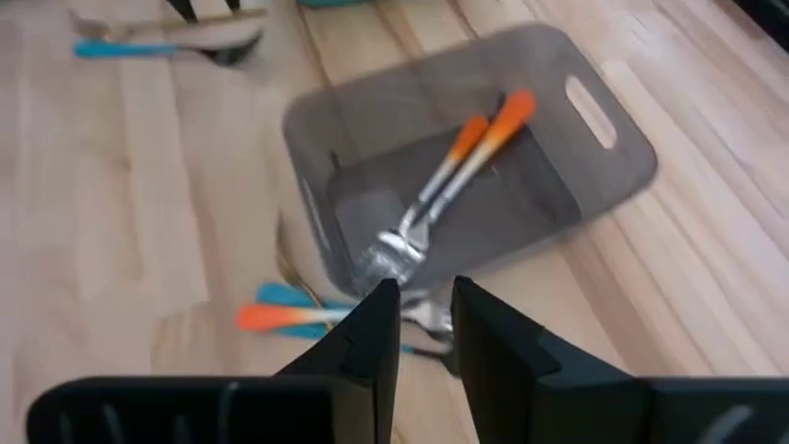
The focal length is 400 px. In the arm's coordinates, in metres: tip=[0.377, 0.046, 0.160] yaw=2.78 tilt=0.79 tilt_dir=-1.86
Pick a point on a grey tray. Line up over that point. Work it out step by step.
Grey tray: pixel (371, 130)
Where the gripper would land: (426, 361)
Error right in the image ~ -0.039 m
Error up in the image ~ 0.173 m
Image right, in the arm's axes = (cos(yaw), sin(yaw)) = (cos(2.78), sin(2.78)) = (-0.935, 0.354)
Image up, in the arm's axes = (-sin(yaw), cos(yaw)) = (-0.354, -0.935)
Move = error right * image right + error up * image up = -0.039 * (-0.935, 0.354) + 0.173 * (-0.354, -0.935) = (-0.025, -0.176) m
New position = tip + move = (0.377, 0.046) + (-0.025, -0.176) = (0.352, -0.130) m
Length of the move = sqrt((-0.025)**2 + (-0.176)**2) = 0.178 m
Lined up before moving (within 0.02 m)? 0.178 >= 0.02, so no
